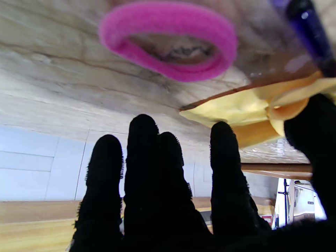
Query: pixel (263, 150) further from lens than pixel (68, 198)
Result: no
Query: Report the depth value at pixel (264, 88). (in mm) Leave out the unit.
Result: 91
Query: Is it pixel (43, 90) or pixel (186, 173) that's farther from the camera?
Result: pixel (186, 173)
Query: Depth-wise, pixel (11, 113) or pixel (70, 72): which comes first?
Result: pixel (70, 72)
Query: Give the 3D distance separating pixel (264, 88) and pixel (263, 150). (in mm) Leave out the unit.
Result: 190
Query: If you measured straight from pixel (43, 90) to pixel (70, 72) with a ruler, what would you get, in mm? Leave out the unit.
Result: 48
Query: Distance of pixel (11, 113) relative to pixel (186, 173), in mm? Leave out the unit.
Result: 468
